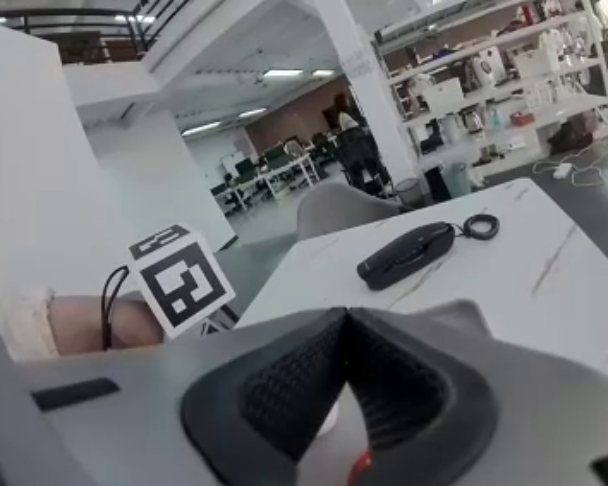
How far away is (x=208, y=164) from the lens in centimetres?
509.6

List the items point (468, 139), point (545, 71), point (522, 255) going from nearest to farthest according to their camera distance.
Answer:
point (522, 255) → point (545, 71) → point (468, 139)

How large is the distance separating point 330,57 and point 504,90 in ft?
13.377

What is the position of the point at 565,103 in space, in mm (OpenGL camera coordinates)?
(2381, 1155, -1401)

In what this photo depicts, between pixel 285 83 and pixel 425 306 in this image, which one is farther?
pixel 285 83

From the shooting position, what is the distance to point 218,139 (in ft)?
17.072

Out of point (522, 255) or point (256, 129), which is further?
point (256, 129)

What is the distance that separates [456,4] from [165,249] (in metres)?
2.436

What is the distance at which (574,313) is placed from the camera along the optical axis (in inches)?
8.60

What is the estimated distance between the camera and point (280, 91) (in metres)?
4.864

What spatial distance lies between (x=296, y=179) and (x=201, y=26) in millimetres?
3879

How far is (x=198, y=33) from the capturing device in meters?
2.145

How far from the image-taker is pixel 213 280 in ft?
0.729

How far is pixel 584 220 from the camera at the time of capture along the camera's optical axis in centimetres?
99.4

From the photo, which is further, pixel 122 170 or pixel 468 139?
pixel 122 170

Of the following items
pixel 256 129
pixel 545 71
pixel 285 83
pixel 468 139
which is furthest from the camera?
pixel 256 129

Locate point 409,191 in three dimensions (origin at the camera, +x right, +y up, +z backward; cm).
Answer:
(88.7, 41.5, -202.9)

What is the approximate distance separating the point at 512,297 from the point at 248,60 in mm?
4632

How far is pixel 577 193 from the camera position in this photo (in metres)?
1.146

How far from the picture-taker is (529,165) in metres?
1.693

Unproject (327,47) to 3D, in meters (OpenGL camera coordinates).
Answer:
(0.332, 3.691, -4.024)

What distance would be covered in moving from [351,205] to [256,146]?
16.627 ft

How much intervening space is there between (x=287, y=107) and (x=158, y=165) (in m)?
2.818
